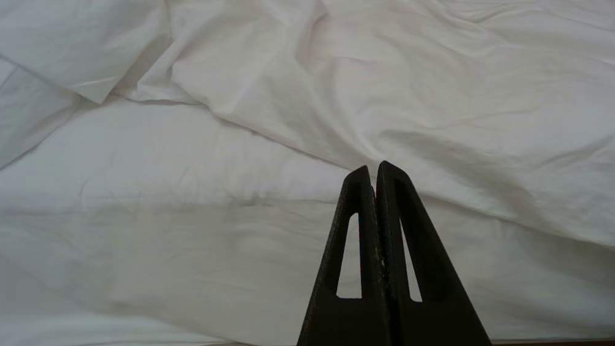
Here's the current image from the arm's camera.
Which is closer to the camera if you compare the duvet at (x=436, y=80) and pixel (x=578, y=150)? -> Pixel (x=578, y=150)
Is pixel (x=587, y=160) nearer to the camera than pixel (x=132, y=270), or the other way round? -> Pixel (x=587, y=160)
Which is further off, pixel (x=320, y=24) or pixel (x=26, y=209)? -> Pixel (x=320, y=24)
Tell me the distance between the camera and pixel (x=75, y=296). -> Approx. 49.8 cm
depth of pixel (x=248, y=310) -> Approx. 47.6 cm
How far is the duvet at (x=436, y=80) from pixel (x=578, y=150)? -> Approx. 15.1 cm
